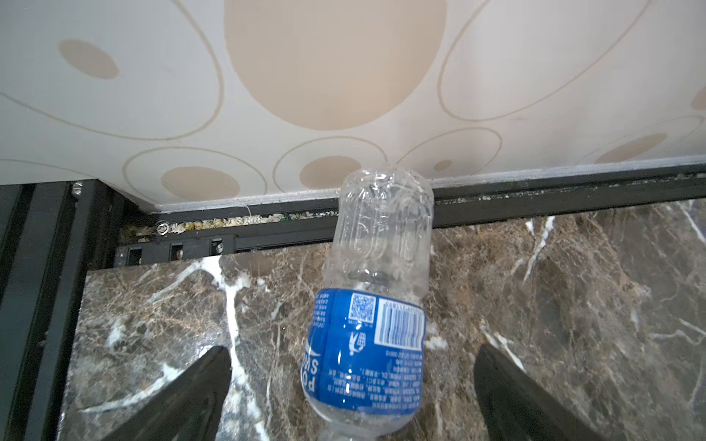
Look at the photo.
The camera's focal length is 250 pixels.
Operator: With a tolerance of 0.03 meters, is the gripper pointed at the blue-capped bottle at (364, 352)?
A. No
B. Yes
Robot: B
